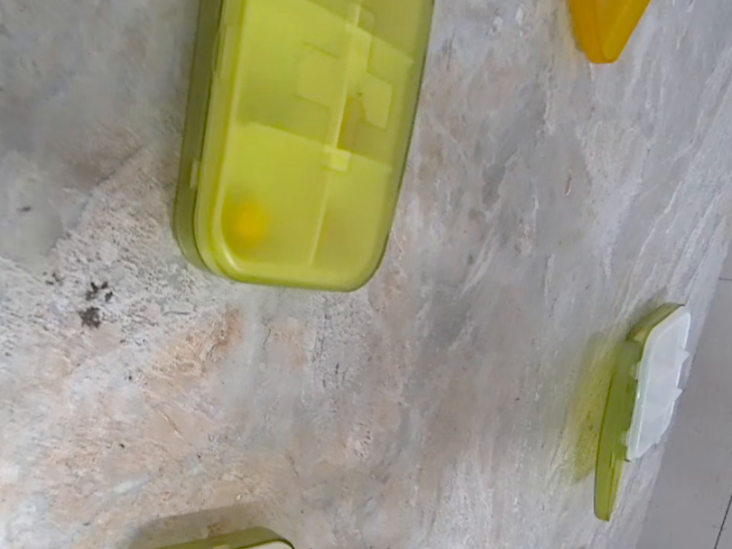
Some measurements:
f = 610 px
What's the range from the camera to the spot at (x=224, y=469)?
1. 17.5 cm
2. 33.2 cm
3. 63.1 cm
1
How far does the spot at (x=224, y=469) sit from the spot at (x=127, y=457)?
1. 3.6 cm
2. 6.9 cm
1
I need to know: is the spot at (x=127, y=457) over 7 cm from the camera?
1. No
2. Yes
2
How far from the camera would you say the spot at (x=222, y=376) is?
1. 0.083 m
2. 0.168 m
2
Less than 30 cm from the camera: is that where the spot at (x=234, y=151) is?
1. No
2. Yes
2
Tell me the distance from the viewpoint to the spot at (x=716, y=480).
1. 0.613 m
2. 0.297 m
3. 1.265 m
1
